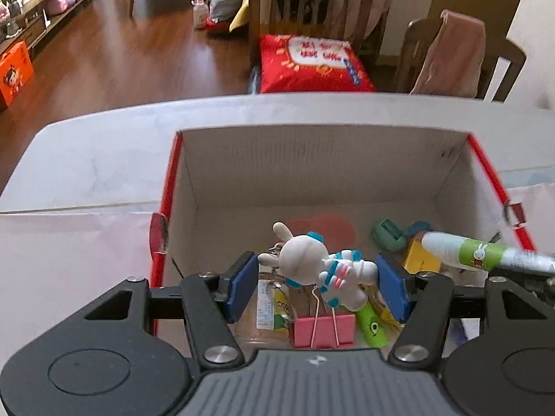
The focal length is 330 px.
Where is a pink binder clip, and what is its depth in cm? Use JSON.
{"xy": [314, 333], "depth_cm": 23.7}
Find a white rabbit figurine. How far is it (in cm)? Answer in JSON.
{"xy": [304, 260], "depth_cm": 14.6}
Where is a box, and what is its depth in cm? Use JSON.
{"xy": [232, 180], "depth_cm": 30.1}
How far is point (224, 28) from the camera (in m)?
2.16
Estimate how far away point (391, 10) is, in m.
1.83
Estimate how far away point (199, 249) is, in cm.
29.2
